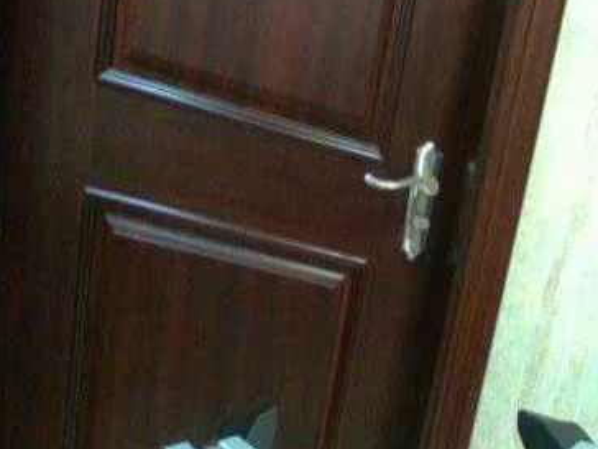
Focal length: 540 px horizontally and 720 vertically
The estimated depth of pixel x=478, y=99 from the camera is 820mm.
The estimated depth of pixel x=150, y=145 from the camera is 886mm.
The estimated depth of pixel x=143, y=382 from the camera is 949mm.
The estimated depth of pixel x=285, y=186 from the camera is 892mm.
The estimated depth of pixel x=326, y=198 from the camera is 894mm.
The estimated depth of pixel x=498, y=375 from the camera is 838mm.
